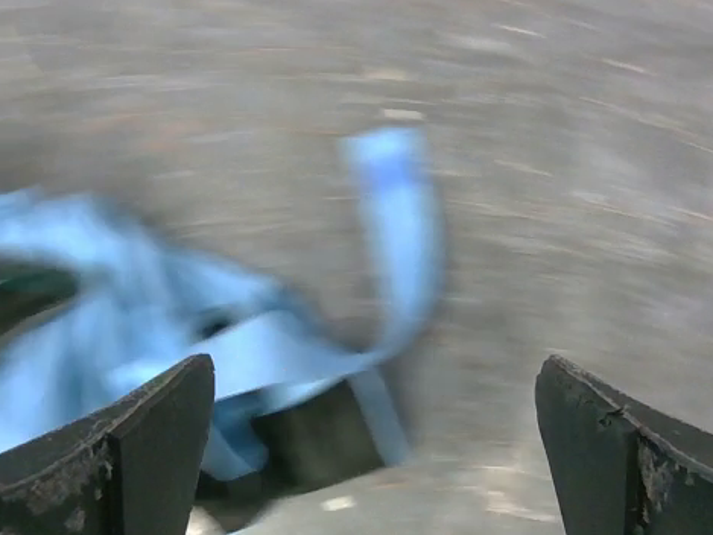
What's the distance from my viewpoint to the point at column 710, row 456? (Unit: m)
About 0.079m.

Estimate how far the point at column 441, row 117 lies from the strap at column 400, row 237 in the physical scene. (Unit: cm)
About 6.7cm.

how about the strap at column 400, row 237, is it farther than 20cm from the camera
Yes.

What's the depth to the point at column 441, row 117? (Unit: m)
About 0.315m.

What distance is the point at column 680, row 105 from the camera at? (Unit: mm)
About 299mm.

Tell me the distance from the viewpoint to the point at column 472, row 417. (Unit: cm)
About 28.8cm.

